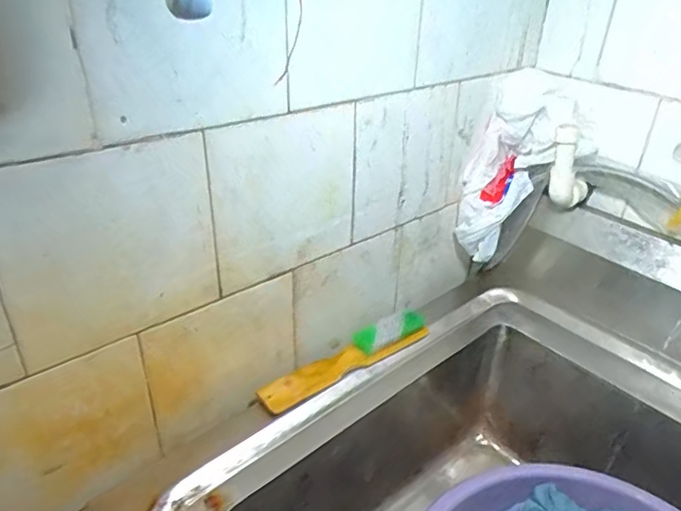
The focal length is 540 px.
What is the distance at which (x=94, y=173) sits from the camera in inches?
14.15

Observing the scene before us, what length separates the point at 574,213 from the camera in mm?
643

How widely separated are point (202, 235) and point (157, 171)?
67mm

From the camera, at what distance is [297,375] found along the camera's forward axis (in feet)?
1.80

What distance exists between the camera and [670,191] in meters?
0.56

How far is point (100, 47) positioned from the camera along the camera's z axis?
13.26 inches

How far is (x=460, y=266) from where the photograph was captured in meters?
0.72

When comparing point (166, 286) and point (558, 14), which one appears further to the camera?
point (558, 14)

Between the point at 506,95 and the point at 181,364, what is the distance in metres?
0.45

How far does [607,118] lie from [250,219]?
43.3cm

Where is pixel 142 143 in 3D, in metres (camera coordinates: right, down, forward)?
(-0.134, -0.076, 0.373)

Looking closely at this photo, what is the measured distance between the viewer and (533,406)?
0.68 m

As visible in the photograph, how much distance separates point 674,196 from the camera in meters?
0.56

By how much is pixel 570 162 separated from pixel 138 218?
46.3 cm

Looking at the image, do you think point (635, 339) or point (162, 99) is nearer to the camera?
point (162, 99)

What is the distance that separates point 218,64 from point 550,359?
1.638 ft

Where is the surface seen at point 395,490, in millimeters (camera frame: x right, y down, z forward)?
(67, 282, 646)

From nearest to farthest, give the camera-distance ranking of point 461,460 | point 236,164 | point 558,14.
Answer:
point 236,164 < point 558,14 < point 461,460

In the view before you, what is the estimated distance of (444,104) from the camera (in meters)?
0.57

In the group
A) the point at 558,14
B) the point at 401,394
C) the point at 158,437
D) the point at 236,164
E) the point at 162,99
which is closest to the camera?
the point at 162,99

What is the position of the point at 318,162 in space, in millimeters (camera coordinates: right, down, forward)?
(-19, -83, 482)

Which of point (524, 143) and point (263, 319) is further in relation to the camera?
point (524, 143)

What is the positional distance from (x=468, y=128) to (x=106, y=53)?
0.40 metres
